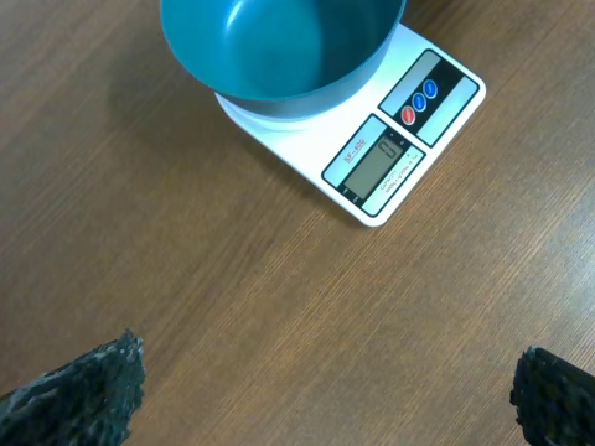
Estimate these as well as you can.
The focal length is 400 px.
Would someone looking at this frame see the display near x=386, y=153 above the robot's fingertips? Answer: Yes
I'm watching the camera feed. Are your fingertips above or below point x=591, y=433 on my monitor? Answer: Above
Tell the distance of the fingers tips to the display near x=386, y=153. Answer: Approximately 247mm
